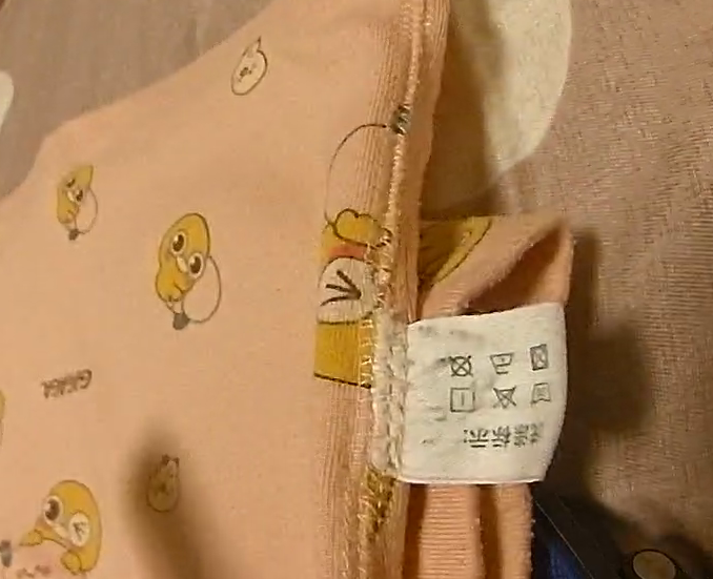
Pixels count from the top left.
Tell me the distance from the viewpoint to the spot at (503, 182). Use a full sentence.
The range from the camera to the spot at (503, 182) is 0.110 m.
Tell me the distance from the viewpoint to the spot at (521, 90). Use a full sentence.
The range from the camera to the spot at (521, 90) is 0.112 m.
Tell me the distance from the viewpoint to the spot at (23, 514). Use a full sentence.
The range from the camera to the spot at (23, 514) is 0.163 m.
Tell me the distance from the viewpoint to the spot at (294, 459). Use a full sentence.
The range from the camera to the spot at (294, 459) is 0.102 m.
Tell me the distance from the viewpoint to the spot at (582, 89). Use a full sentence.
The range from the camera to the spot at (582, 89) is 0.104 m.
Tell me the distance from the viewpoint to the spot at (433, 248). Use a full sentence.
The range from the camera to the spot at (433, 248) is 0.088 m.
